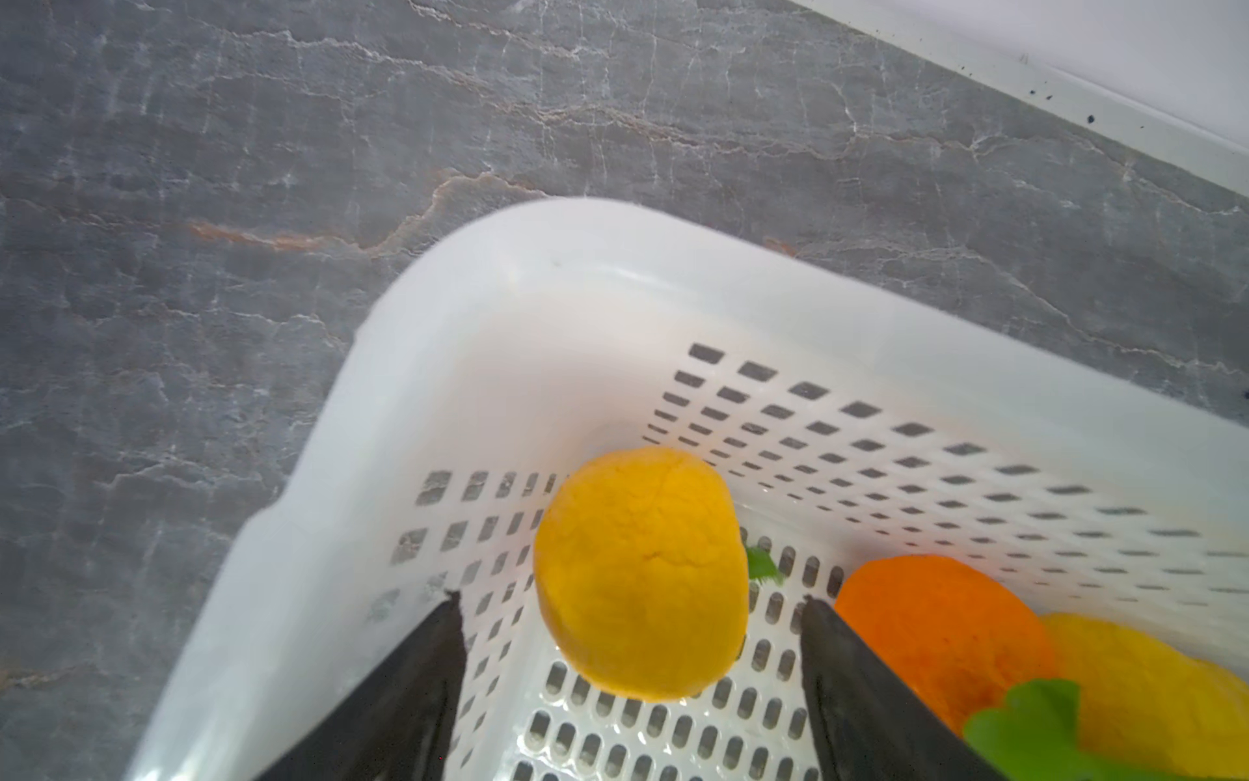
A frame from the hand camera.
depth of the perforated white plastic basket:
86 mm
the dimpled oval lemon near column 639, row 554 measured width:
54 mm
